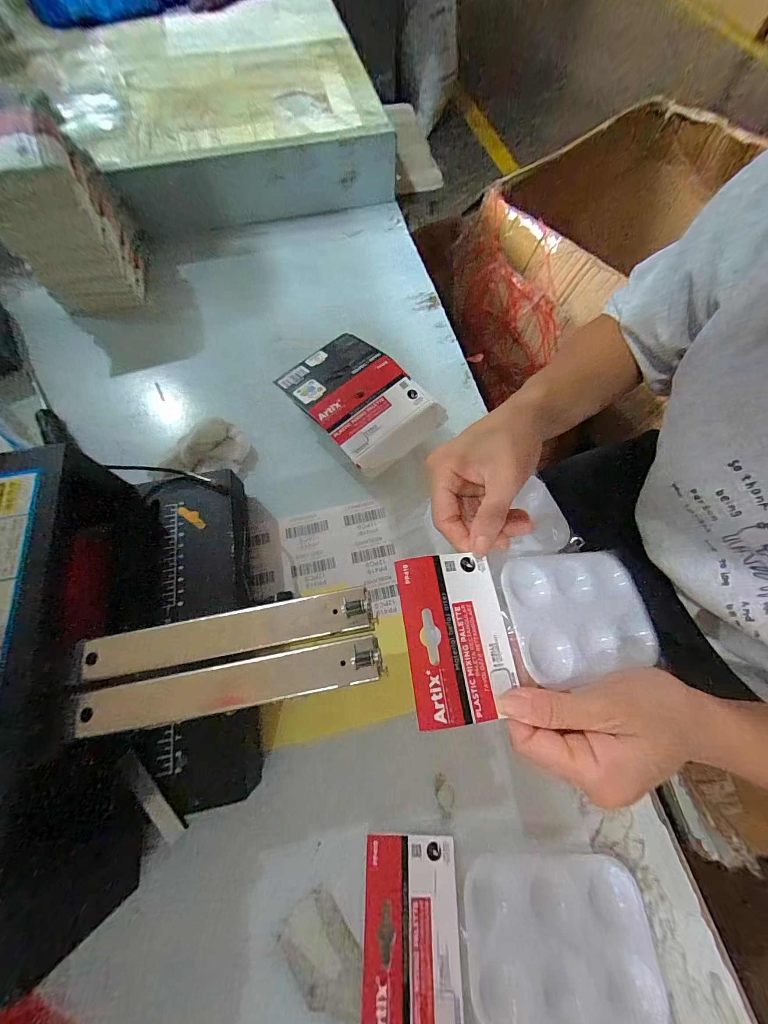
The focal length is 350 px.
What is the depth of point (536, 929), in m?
0.226
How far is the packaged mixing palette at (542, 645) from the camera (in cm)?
23.8
